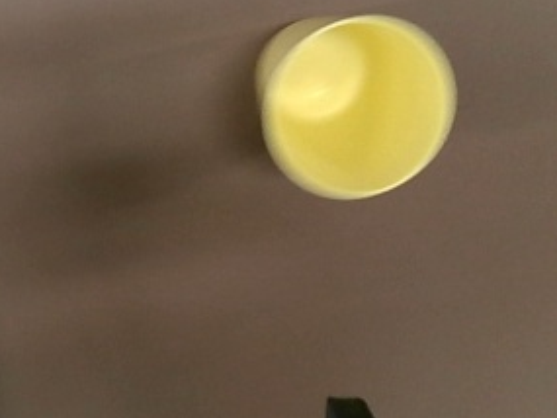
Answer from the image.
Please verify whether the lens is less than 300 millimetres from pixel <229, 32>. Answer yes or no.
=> no
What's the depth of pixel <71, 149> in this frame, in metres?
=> 0.379 metres
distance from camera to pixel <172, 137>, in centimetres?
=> 38.7 centimetres
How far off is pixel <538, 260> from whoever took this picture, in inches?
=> 18.0 inches
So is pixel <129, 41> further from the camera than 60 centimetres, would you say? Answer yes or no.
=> no
